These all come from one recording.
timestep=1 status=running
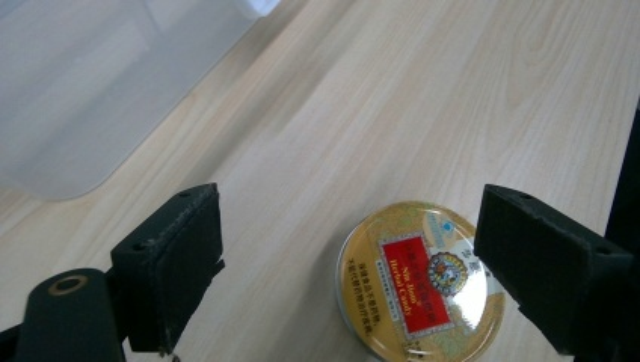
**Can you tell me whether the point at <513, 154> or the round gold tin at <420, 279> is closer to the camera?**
the round gold tin at <420, 279>

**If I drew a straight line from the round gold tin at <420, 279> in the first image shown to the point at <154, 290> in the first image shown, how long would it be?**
106 mm

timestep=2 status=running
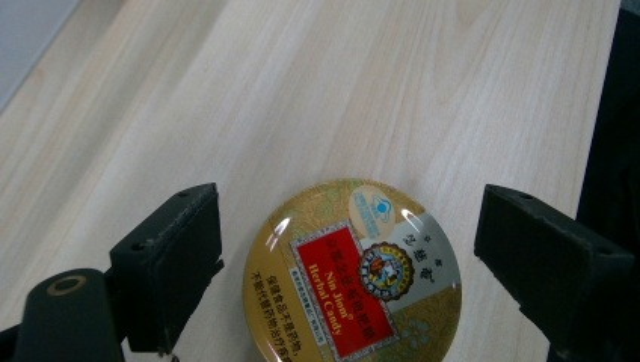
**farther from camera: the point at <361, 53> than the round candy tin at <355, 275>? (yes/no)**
yes

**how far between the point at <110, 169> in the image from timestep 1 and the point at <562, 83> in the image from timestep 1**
277 mm

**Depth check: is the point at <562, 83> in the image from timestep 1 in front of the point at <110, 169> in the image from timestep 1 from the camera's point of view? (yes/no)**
no

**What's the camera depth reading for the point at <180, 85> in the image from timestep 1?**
196 mm

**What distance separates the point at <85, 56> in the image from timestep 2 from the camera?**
145 mm

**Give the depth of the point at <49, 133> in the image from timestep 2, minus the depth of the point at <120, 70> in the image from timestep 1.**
-61 mm

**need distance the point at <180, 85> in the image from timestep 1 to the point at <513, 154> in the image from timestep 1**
201 mm

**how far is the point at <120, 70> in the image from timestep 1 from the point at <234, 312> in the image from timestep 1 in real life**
160 mm

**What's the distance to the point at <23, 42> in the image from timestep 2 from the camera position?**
145 mm

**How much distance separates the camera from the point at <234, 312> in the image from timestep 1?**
152 mm

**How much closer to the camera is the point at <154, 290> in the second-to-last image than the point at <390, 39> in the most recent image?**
89 mm

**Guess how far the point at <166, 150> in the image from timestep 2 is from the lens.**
137 mm

